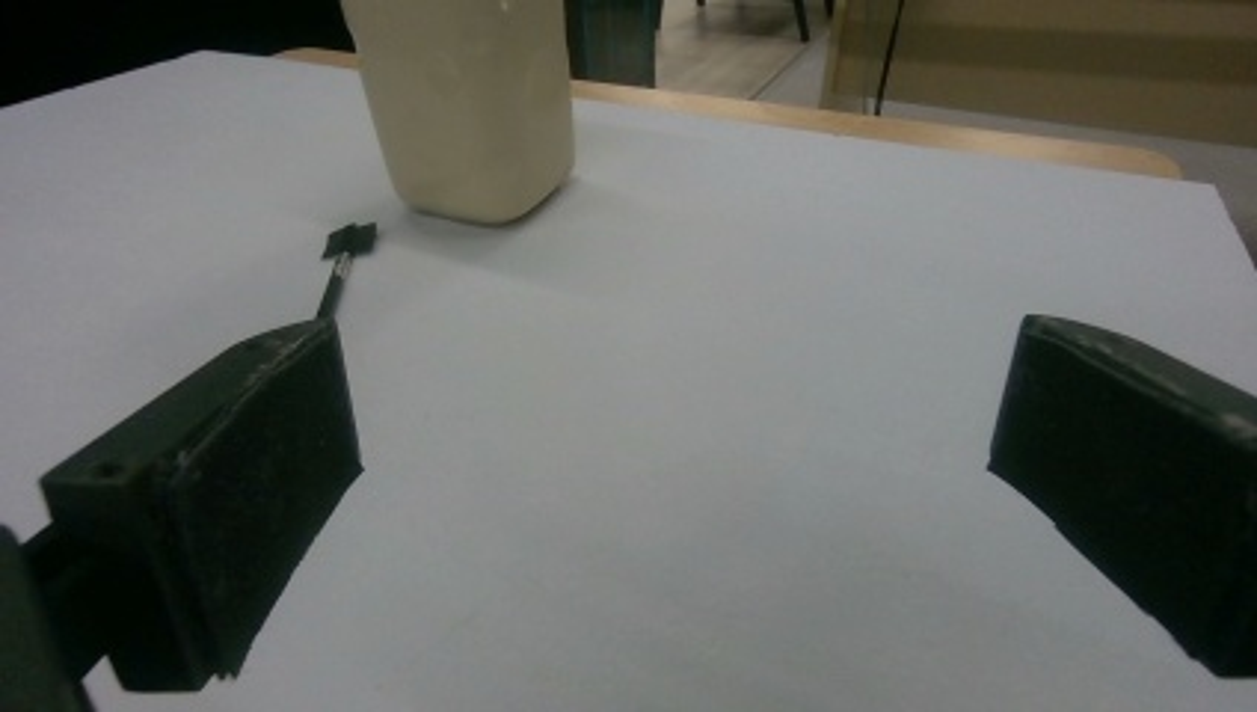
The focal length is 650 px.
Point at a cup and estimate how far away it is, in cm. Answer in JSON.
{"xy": [466, 102], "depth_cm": 28.2}
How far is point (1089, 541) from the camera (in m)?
0.076
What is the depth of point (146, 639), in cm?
5.7
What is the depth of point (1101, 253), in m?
0.282
